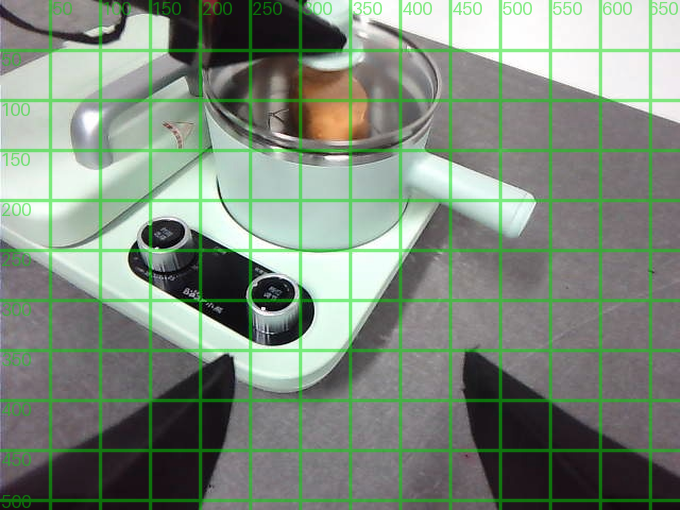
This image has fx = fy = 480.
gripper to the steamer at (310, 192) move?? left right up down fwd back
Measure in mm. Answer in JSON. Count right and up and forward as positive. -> {"right_mm": -25, "up_mm": 0, "forward_mm": 187}
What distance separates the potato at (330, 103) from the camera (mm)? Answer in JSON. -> {"answer_mm": 318}
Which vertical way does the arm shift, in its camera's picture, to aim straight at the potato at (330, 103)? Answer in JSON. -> {"answer": "up"}
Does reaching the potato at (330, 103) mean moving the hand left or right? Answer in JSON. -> {"answer": "left"}
